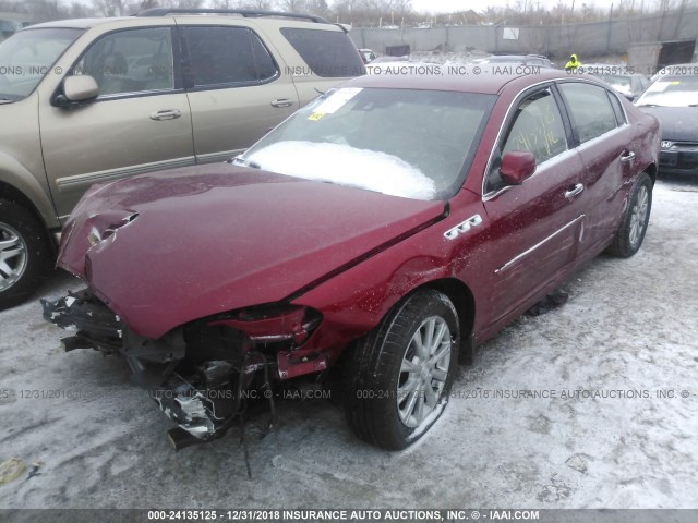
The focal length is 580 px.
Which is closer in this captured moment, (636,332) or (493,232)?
(493,232)

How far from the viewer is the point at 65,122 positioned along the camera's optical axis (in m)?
3.99

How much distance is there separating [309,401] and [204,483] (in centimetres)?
70

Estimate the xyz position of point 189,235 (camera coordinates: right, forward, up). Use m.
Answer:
(-0.66, 2.41, 0.11)

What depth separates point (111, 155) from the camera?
422cm

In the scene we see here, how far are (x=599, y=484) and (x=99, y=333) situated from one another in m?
2.21

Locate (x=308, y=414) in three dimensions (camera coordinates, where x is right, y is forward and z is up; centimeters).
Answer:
(-20, 290, -76)

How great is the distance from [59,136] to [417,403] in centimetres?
301

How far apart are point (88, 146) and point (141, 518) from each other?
2.77 metres

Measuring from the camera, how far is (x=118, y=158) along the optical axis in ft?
14.0

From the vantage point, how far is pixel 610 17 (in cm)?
3659

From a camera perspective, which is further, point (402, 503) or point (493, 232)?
point (493, 232)

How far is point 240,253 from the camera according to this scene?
2273 mm

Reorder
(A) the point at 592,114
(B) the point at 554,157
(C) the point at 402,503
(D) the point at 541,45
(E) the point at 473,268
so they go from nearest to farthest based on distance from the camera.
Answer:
1. (C) the point at 402,503
2. (E) the point at 473,268
3. (B) the point at 554,157
4. (A) the point at 592,114
5. (D) the point at 541,45

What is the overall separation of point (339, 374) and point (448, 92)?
1.80 meters

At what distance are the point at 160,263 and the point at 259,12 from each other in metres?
3.96

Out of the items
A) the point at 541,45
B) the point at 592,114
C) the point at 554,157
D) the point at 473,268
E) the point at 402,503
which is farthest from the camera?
the point at 541,45

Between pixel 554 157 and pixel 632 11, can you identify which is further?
pixel 632 11

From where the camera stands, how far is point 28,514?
2.27 metres

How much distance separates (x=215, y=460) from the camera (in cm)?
258

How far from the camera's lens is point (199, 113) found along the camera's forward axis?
4.66m

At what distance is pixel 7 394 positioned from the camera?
3006mm

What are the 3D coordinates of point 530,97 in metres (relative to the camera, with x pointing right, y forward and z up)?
(1.07, 3.42, 0.97)
